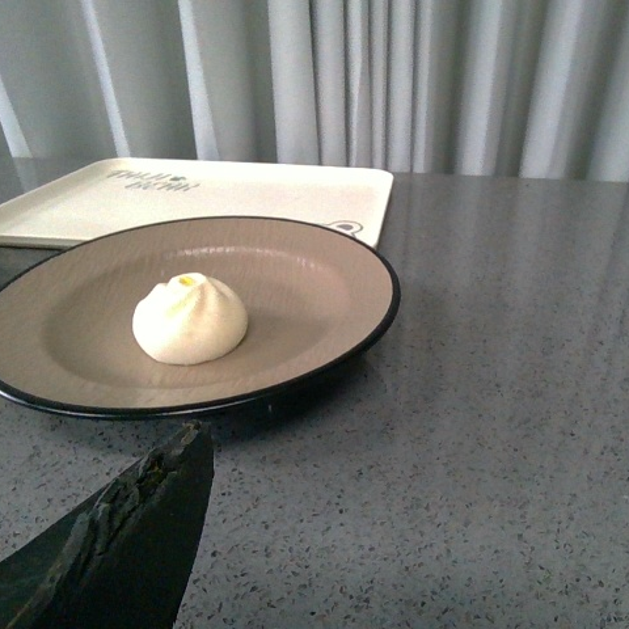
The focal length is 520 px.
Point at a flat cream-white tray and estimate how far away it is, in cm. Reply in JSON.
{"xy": [215, 195], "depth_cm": 59.6}
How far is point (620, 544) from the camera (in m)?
0.21
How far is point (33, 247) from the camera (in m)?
0.46
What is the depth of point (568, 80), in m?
0.63
